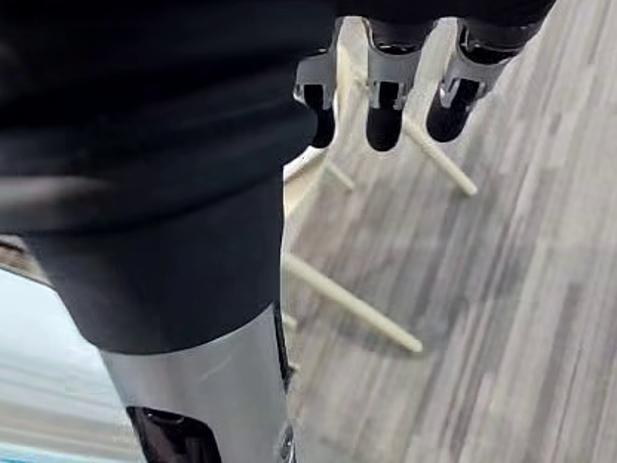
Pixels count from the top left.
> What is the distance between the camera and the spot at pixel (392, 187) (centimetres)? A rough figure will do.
116 cm
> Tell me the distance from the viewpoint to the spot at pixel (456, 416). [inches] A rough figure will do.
29 in
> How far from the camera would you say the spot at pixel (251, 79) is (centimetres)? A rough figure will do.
6 cm
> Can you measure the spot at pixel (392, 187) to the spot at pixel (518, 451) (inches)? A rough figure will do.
27 in
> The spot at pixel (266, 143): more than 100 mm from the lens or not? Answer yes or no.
no
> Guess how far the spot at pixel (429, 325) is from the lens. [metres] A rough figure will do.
0.87 m
